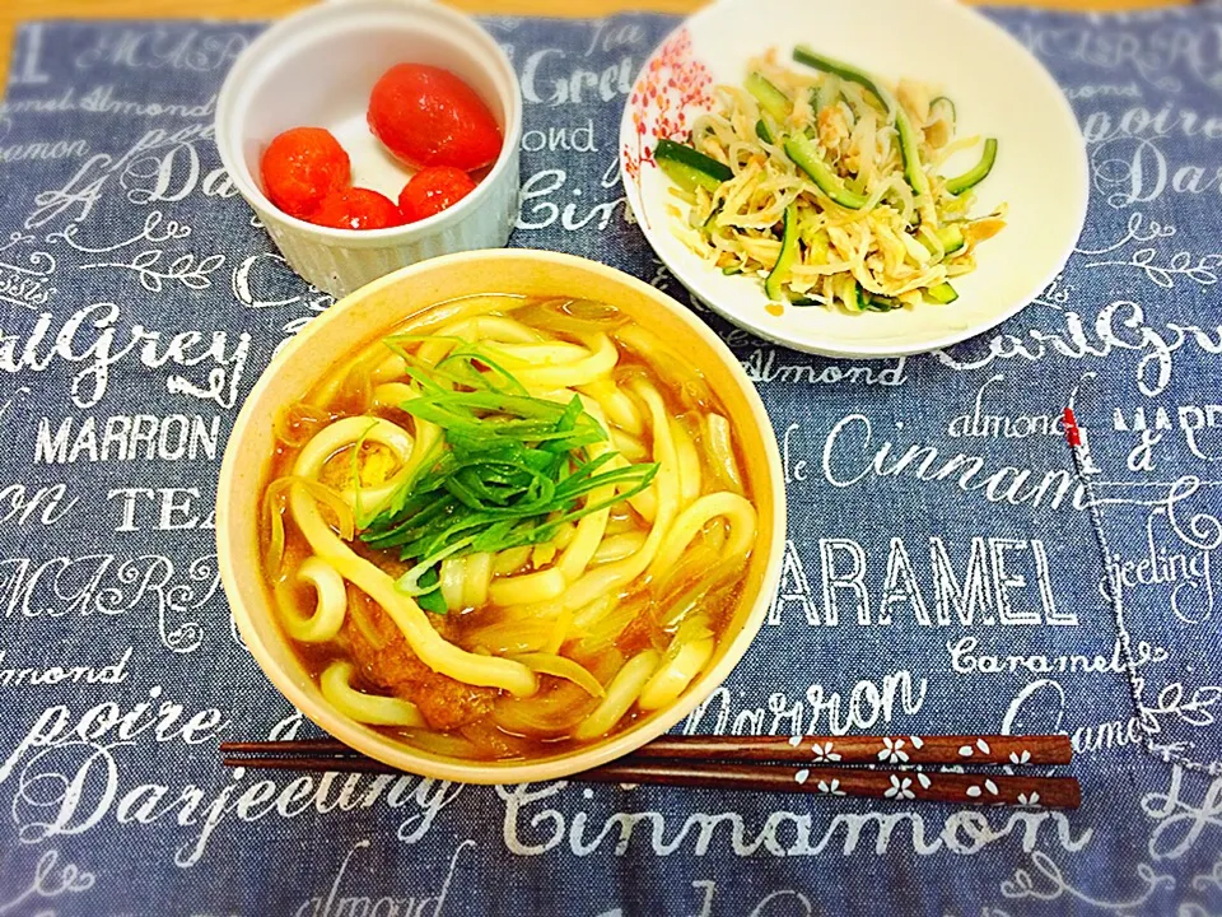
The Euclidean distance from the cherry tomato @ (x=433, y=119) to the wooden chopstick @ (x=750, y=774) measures 19.6 cm.
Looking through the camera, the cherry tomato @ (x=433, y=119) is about 33.9 cm away.
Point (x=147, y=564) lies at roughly 33.9 cm from the camera.
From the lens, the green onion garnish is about 29.8 cm away.
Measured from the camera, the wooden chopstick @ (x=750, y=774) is 32.0 cm away.
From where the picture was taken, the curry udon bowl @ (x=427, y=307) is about 32.5 cm away.
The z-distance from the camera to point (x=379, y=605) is 29.9 cm.
